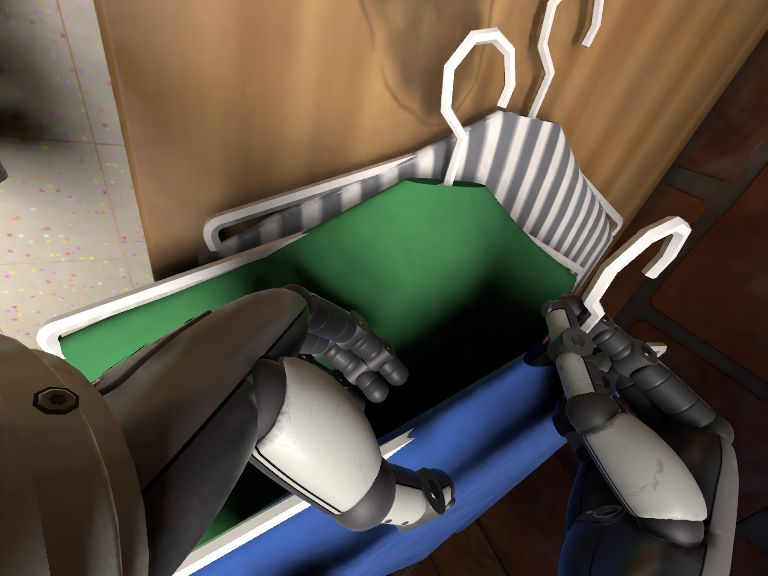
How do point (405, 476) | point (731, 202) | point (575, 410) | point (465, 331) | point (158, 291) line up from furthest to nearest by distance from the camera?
point (731, 202) → point (465, 331) → point (158, 291) → point (575, 410) → point (405, 476)

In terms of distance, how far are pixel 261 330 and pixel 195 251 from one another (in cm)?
14.3

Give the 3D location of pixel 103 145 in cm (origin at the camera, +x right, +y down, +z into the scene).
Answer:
(-64.3, -32.7, 76.8)

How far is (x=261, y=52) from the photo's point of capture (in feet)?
0.501

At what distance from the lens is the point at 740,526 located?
14.35 inches

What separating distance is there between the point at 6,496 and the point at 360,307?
183 millimetres

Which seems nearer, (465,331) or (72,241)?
(465,331)

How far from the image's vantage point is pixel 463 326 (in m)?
0.275

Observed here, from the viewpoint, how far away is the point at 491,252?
23.8 cm

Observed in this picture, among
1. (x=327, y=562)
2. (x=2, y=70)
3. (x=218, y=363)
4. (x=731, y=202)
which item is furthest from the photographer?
(x=2, y=70)

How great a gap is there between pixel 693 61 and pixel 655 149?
0.253 ft

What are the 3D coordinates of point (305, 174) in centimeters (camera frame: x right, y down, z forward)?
(-4.6, -6.7, 19.6)

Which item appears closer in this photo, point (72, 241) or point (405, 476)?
point (405, 476)

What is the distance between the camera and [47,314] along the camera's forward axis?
936 millimetres

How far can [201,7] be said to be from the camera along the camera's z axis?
135 mm

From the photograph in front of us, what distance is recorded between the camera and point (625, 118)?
29.1 cm

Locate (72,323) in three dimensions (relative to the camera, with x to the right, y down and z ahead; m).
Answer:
(-0.140, 0.016, 0.150)

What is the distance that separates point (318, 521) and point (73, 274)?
43.90 inches

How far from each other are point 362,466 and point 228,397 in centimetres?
3.7

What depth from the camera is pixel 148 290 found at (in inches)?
6.22

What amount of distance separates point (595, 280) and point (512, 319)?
18.0 centimetres

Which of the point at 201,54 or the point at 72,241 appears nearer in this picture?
the point at 201,54

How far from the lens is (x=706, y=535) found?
0.367 ft
